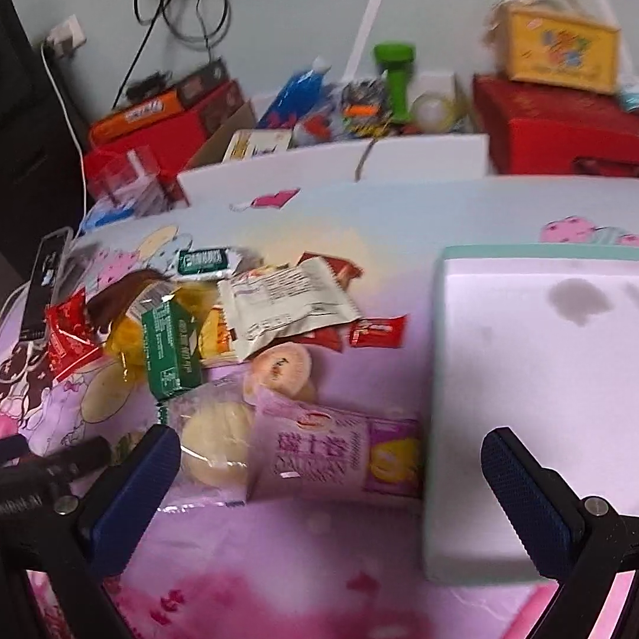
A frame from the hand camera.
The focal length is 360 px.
Report the longest visible dimension of the white packet at 303,297.
Answer:
roughly 8.5 cm
